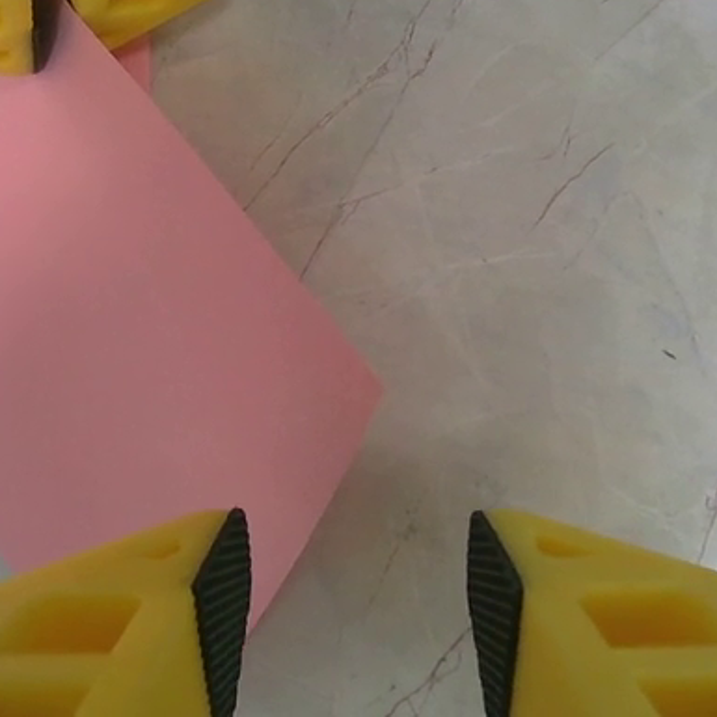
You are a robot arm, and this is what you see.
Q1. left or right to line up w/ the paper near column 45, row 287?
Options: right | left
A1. left

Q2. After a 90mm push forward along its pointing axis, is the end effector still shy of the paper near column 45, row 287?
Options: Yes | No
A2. No

